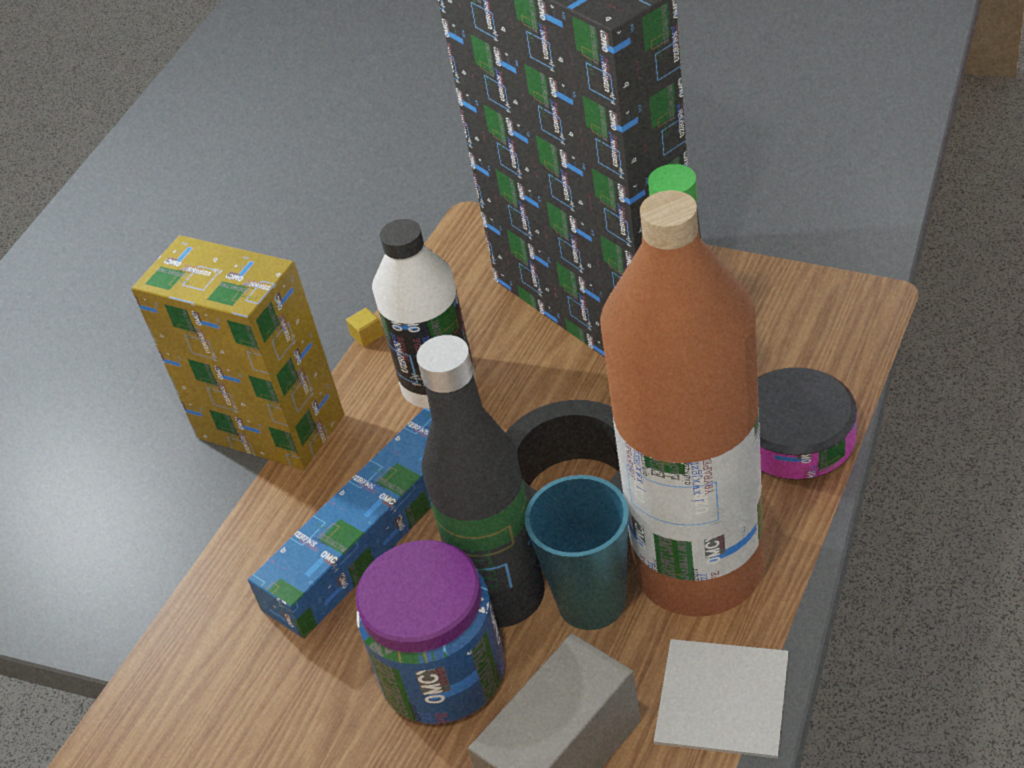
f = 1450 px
* **camera-nearest of the bottle at (477, 483) and the can at (804, 423):** the bottle
* **sensor-to-cube at (365, 327) distance:** 118.0 cm
* **nearer to lens (the spot at pixel (64, 457) / the tile at (722, 698)):** the tile at (722, 698)
